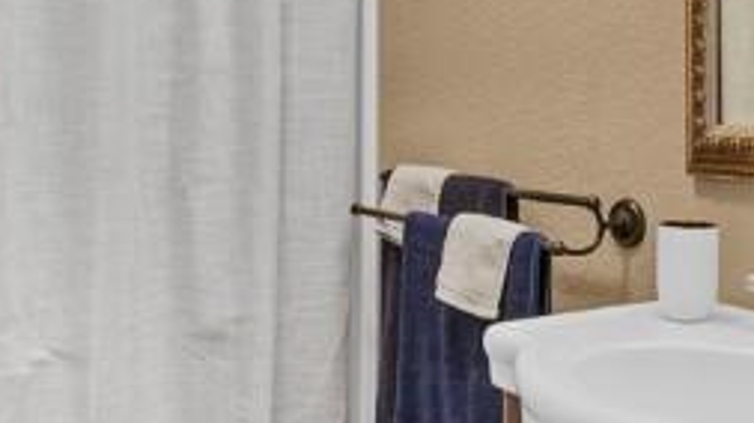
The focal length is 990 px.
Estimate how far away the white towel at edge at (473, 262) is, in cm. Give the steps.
Edge pixels: (488, 216), (461, 313)
True span: about 15.7 cm
Apparent span = sqrt((488 - 461)^2 + (313 - 216)^2) = 101 px
Depth = focal length * true span / apparent span = 990 * 15.7 / 101 = 153.9 cm
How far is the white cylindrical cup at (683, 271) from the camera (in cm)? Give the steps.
Edge pixels: (687, 220), (687, 322)
True span: about 12.8 cm
Apparent span = 322 - 220 = 102 px
Depth = focal length * true span / apparent span = 990 * 12.8 / 102 = 124.2 cm
